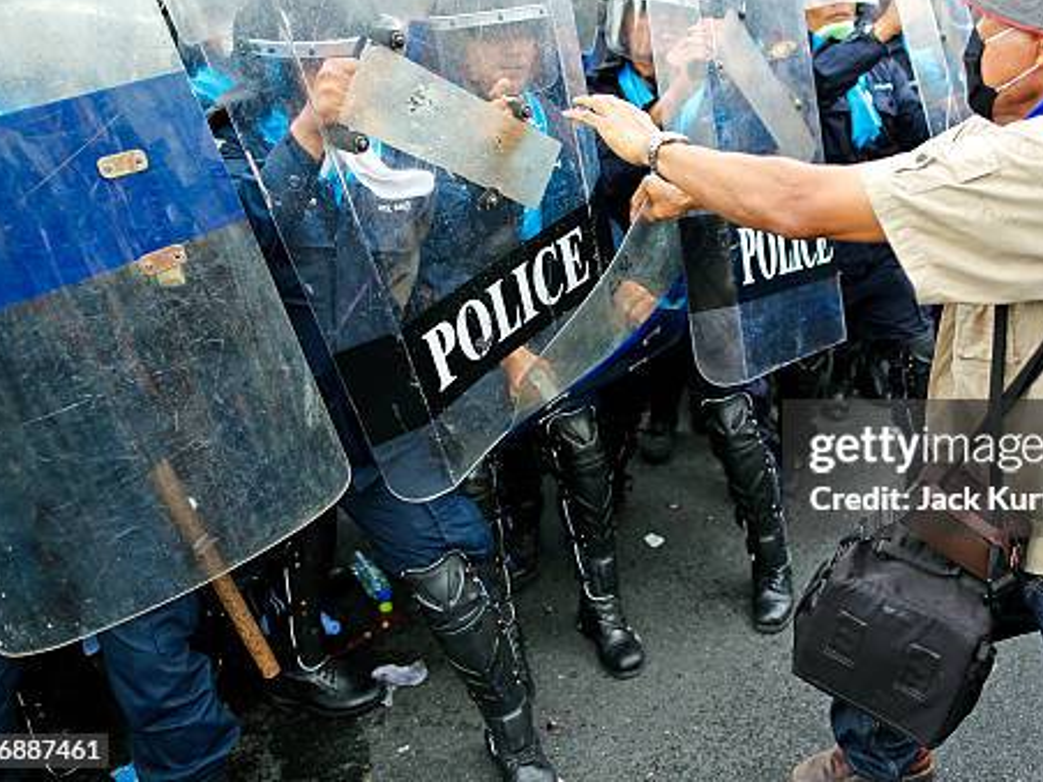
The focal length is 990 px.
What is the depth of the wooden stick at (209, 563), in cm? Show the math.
Endpoints: (155, 462), (276, 677)
Physical size ≈ 40.3 cm
Apparent size = √((276 − 155)² + (677 − 462)²) = 247 px
Depth = focal length × physical size / apparent size = 990 × 40.3 / 247 = 161.5 cm
